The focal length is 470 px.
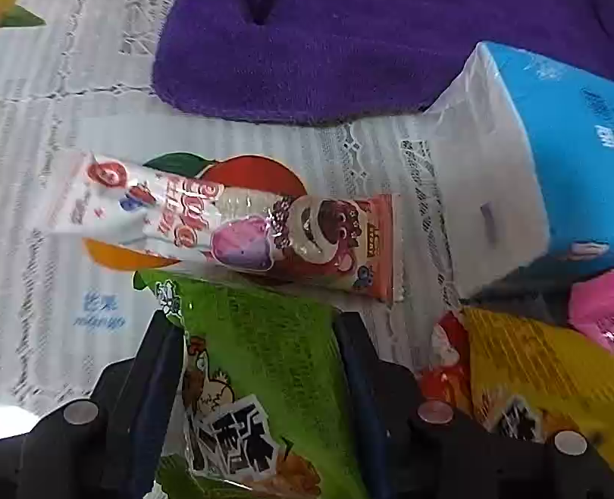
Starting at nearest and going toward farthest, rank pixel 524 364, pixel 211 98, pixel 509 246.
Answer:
pixel 524 364
pixel 509 246
pixel 211 98

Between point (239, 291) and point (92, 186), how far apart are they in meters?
0.06

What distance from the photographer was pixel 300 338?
4.04 inches

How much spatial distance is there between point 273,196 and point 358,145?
0.206ft

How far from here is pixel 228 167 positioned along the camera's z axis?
0.17 m

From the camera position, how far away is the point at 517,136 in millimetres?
139

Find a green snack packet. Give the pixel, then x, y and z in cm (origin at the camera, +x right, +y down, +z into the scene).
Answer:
(264, 407), at (-0.8, 3.1, 8.7)

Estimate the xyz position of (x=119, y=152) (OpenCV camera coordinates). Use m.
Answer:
(-0.070, -0.036, 0.162)

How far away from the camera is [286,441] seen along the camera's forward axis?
0.08 m

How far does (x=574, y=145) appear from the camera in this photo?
13.8 centimetres

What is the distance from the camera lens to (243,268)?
0.14m

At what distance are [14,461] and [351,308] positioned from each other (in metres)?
0.12

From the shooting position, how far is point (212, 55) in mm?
162

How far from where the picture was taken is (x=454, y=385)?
0.14m

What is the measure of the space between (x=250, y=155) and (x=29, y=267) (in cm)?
9.2

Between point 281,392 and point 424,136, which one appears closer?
point 281,392

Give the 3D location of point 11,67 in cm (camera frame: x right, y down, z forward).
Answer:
(-13.1, -8.0, 16.7)
